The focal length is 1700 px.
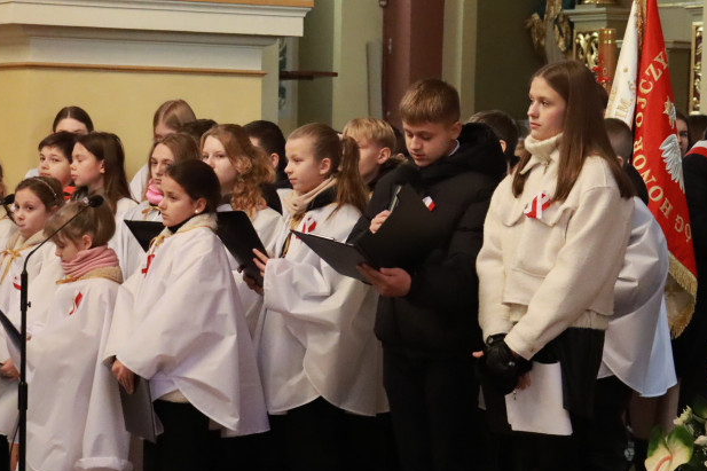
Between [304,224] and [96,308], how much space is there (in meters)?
0.77

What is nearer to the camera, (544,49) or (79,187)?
(79,187)

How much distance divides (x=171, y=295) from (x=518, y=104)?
1035 centimetres

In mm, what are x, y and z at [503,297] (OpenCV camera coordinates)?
(426, 176, 4810)

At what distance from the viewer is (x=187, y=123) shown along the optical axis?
6.90 metres

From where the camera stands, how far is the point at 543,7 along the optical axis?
15.5 metres

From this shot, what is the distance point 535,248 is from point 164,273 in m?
1.34

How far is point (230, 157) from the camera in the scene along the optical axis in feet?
20.0

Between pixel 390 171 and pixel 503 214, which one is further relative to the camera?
pixel 390 171

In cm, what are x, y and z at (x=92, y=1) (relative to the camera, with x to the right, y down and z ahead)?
(-119, -106, 773)

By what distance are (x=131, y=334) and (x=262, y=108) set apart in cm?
572

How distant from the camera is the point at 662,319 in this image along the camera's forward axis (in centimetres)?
640

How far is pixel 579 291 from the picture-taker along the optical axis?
15.2 feet

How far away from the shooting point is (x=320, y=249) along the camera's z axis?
4.89m

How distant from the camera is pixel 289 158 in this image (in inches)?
226

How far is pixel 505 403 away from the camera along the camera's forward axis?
4.78 metres

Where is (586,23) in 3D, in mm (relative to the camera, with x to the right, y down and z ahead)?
(2017, -1838, 14765)

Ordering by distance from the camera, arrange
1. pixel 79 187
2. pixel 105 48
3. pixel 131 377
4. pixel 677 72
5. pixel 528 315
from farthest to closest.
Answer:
1. pixel 677 72
2. pixel 105 48
3. pixel 79 187
4. pixel 131 377
5. pixel 528 315

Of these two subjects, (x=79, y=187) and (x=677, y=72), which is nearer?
(x=79, y=187)

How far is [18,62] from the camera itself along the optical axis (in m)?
7.80

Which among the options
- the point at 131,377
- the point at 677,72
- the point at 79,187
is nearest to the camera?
the point at 131,377

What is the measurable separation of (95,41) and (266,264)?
2649 millimetres

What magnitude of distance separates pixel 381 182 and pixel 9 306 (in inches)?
64.8
